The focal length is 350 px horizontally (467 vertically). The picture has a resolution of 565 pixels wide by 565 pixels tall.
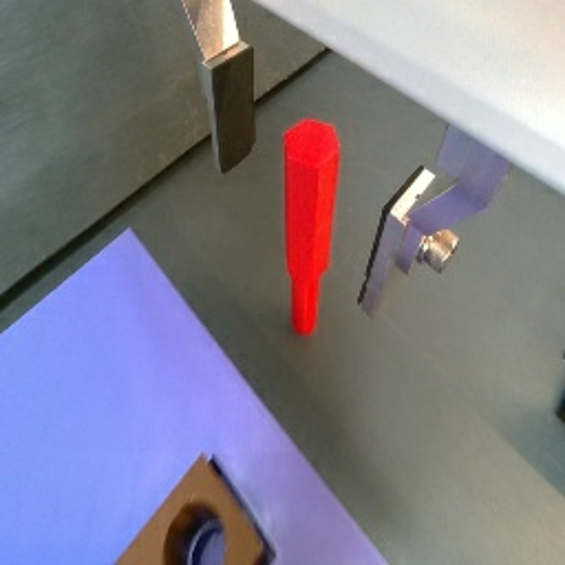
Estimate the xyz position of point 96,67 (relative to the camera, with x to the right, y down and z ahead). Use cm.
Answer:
(-12.7, -11.5, 24.1)

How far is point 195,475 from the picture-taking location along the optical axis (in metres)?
0.113

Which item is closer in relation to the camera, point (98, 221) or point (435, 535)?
point (435, 535)

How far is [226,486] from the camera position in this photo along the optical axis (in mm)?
120

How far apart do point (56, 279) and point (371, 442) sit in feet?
0.711

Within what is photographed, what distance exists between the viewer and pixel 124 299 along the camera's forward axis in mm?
157

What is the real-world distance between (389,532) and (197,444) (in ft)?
0.320

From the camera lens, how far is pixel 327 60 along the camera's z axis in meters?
0.346

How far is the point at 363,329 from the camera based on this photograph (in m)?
0.208

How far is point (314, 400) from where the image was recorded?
189mm

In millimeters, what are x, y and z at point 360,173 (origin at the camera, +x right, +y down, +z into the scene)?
(66, -65, 270)

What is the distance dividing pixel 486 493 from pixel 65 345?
0.661 feet

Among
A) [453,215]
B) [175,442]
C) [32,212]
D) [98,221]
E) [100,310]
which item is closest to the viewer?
[453,215]

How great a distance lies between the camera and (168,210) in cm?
25.9

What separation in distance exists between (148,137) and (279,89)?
0.130 metres

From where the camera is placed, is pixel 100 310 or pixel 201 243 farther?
pixel 201 243

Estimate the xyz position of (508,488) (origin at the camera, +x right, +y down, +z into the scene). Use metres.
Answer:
(0.113, 0.074, 0.166)

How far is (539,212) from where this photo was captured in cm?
24.5

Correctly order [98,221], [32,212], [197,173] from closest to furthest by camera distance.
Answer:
[32,212] < [98,221] < [197,173]

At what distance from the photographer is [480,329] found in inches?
8.08

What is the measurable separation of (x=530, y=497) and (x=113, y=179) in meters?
0.288

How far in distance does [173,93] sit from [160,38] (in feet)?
0.102
